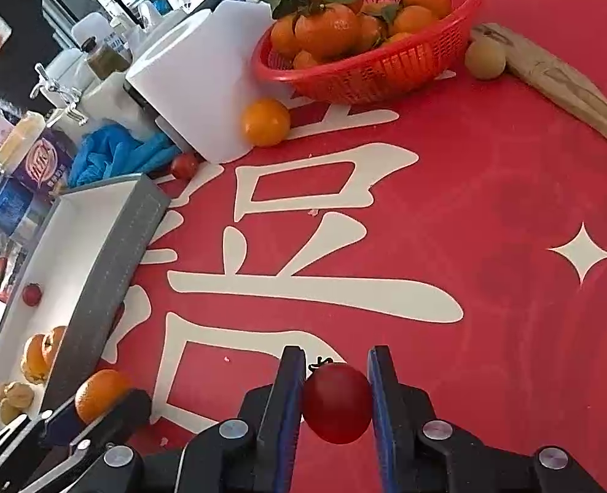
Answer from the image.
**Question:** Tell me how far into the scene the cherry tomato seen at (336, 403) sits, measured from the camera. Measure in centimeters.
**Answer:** 10.2

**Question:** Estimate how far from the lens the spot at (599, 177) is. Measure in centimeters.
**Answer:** 13.1

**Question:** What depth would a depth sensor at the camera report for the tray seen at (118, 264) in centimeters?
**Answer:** 25.2

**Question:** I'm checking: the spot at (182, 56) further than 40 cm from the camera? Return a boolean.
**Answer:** false

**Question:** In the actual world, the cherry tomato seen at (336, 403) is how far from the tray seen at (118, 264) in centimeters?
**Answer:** 21.0

